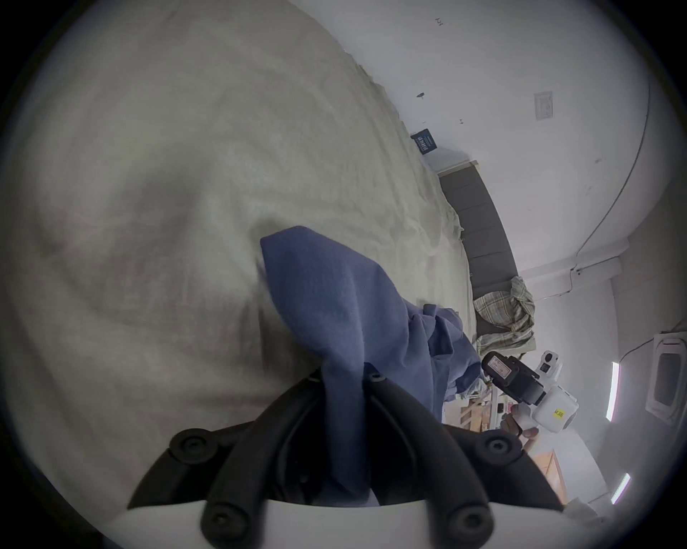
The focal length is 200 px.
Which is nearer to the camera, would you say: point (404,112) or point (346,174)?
point (346,174)
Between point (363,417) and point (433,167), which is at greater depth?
point (433,167)
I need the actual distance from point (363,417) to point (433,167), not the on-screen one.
153 cm
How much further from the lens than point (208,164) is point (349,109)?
16 cm
